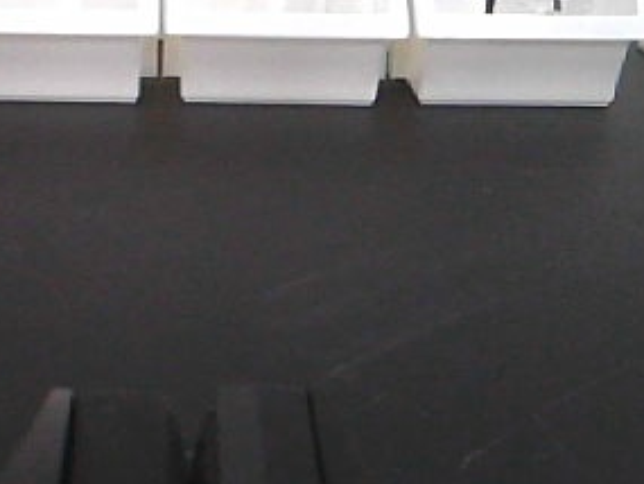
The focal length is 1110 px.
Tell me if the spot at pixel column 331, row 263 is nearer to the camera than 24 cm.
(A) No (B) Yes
(A) No
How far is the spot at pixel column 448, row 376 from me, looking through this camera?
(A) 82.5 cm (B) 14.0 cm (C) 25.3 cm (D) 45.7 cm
(D) 45.7 cm
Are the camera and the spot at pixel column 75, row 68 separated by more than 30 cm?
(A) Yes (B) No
(A) Yes
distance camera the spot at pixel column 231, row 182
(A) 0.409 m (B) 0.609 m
(B) 0.609 m
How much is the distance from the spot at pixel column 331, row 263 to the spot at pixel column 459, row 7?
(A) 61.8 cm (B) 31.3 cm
(B) 31.3 cm
